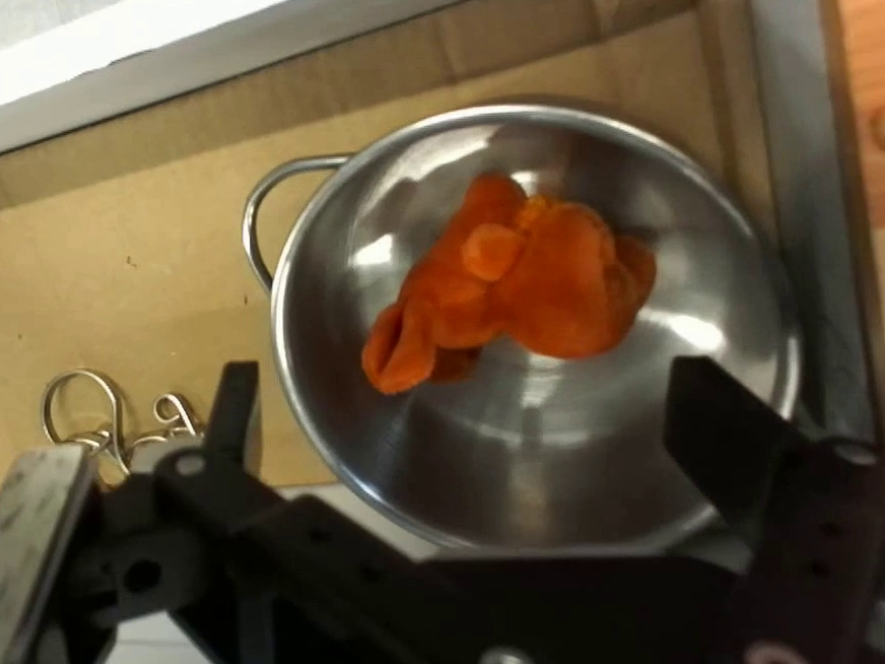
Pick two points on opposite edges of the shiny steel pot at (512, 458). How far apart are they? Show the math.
Actual size: about 12.7 cm
Opposite edges: (288, 401), (782, 269)
Size in the image = sqrt((782 - 288)^2 + (401 - 269)^2) = 511 px
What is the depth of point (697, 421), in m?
0.151
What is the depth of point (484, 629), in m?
0.075
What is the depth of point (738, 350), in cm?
18.0
